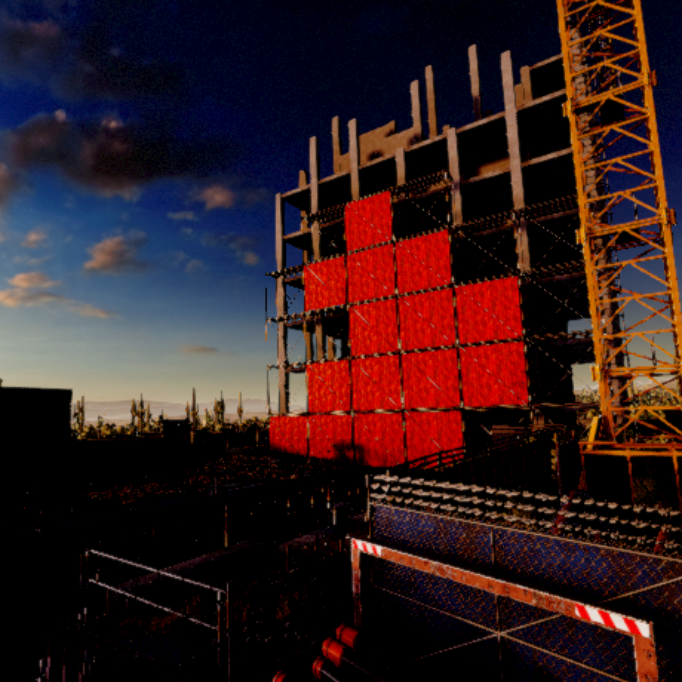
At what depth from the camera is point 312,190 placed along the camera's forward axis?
4138cm

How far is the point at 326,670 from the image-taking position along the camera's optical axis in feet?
19.5

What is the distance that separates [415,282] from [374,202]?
7210 mm

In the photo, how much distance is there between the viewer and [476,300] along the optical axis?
30937 mm

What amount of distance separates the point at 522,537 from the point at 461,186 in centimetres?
3312

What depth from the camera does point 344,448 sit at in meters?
34.6

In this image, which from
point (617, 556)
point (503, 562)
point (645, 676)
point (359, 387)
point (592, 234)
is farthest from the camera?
point (359, 387)

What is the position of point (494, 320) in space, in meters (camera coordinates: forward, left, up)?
(30.21, -9.45, 1.24)

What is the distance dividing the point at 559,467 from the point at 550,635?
1292cm

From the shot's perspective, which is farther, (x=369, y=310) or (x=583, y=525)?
(x=369, y=310)

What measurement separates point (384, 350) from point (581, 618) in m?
29.6

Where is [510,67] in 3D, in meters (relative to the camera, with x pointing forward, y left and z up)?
(33.60, -11.40, 18.47)

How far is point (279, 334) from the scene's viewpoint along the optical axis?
38.9 metres

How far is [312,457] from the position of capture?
35.8m

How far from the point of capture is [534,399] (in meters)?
30.3

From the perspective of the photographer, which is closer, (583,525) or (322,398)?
(583,525)

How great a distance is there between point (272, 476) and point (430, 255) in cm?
1790

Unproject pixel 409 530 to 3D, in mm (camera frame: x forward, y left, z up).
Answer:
(6301, -911, -2504)

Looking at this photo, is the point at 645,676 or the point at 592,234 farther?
the point at 592,234

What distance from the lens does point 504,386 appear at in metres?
29.4

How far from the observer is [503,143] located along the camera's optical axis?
122 ft

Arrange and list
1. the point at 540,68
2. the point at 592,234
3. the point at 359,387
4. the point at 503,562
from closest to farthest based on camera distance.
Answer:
the point at 503,562
the point at 592,234
the point at 359,387
the point at 540,68

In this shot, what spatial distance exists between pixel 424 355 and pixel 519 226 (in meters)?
10.1
